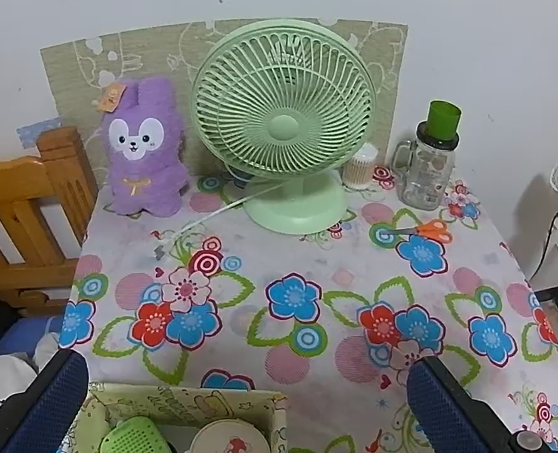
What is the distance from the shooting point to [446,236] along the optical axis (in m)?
0.60

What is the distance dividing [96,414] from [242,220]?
0.38 metres

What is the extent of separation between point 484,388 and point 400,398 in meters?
0.12

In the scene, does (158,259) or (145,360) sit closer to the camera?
(145,360)

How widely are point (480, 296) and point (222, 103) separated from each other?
45.1 centimetres

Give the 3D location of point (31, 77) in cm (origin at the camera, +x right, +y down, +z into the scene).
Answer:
(-40.5, -25.5, 50.9)

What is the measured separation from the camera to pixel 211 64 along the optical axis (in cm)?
38.8

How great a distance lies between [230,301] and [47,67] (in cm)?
47.8

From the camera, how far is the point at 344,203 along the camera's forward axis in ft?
2.10

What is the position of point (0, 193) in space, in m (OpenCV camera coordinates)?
(-0.528, -0.071, 0.594)

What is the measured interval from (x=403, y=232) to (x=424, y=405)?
21.20 inches

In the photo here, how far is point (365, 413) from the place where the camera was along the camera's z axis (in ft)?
1.30

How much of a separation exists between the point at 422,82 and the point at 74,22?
0.60m

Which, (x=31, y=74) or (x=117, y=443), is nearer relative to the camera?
(x=117, y=443)

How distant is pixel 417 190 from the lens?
0.63 meters

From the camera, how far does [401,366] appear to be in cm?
44.0

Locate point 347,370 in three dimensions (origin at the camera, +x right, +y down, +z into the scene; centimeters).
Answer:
(8.6, 17.2, 43.7)

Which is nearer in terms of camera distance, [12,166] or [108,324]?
[108,324]

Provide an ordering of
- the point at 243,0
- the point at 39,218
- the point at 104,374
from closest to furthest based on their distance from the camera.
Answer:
the point at 104,374 < the point at 243,0 < the point at 39,218

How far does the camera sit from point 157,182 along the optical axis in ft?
1.90

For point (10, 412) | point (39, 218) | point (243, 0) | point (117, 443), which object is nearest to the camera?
point (10, 412)

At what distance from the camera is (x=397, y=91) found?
2.118ft

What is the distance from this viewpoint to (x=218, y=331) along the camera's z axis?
47.3 centimetres
